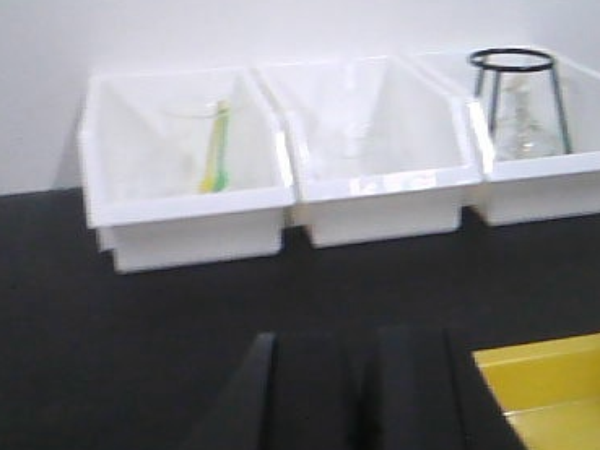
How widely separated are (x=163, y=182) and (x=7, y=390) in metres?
0.298

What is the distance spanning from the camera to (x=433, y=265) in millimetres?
633

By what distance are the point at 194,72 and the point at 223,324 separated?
1.041 ft

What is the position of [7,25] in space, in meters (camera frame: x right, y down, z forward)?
(-0.265, -0.182, 0.746)

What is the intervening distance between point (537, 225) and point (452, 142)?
0.108 m

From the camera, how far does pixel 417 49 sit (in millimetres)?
836

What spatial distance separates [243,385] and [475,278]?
52.7 centimetres

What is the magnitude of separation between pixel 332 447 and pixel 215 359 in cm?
44.6

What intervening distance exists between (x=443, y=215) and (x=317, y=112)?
0.214m

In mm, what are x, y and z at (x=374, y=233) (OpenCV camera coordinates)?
(63, 7, 672)

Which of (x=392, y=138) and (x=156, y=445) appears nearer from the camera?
(x=156, y=445)

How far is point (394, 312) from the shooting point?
0.569 m

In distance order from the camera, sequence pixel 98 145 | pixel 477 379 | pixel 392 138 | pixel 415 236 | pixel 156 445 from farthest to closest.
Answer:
pixel 392 138 → pixel 415 236 → pixel 98 145 → pixel 156 445 → pixel 477 379

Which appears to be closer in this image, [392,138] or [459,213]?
[459,213]

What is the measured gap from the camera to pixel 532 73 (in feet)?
2.365

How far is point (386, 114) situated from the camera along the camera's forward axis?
2.697 feet

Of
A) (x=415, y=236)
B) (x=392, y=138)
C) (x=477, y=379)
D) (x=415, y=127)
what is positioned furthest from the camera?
(x=392, y=138)

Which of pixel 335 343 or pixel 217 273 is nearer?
pixel 335 343

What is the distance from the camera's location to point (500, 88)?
723 mm

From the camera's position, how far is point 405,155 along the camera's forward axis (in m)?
0.773

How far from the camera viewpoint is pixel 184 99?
31.21 inches

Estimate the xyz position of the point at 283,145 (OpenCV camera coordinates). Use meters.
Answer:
(-0.013, -0.063, 0.633)

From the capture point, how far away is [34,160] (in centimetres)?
80.1
